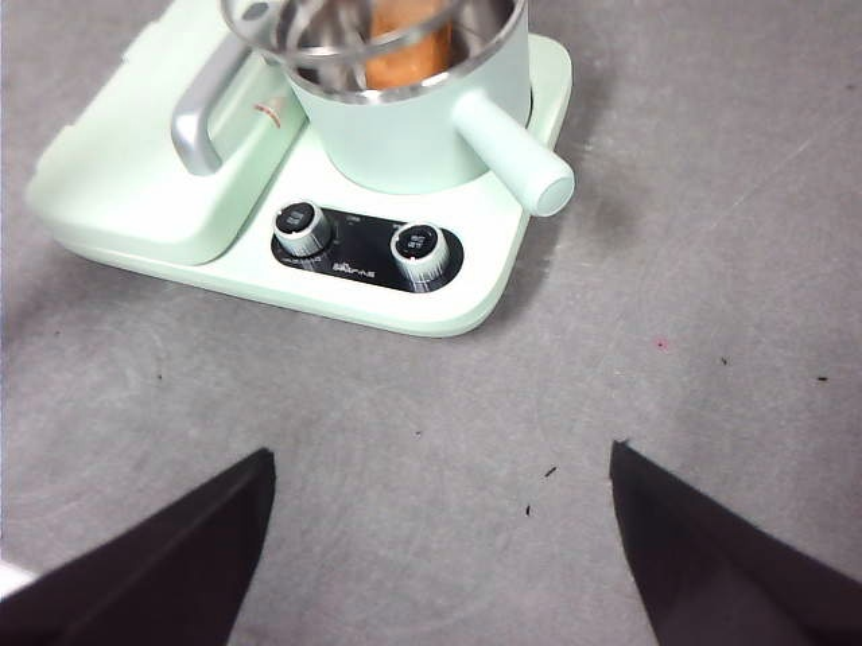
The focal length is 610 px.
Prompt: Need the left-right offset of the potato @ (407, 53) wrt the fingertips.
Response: left 0.02 meters

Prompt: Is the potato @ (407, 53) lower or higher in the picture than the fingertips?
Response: higher

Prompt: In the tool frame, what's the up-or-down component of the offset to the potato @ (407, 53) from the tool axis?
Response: up 0.09 meters

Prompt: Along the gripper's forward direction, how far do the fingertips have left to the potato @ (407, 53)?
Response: about 0.30 meters

